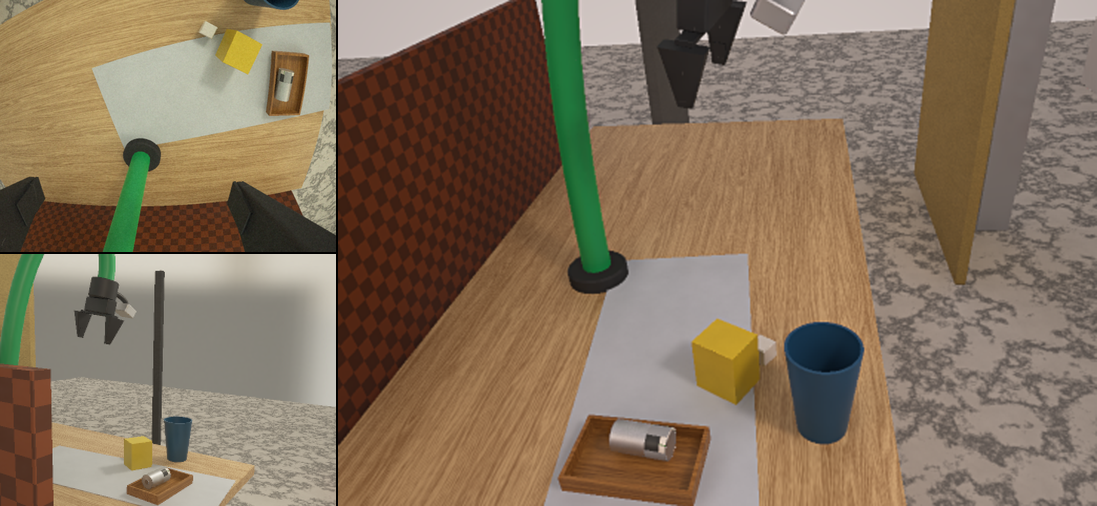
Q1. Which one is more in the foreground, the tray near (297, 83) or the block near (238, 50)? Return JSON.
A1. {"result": "block"}

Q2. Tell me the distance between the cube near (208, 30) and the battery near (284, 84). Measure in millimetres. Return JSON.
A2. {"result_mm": 180}

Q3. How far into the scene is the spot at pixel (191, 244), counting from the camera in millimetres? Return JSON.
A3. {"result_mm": 526}

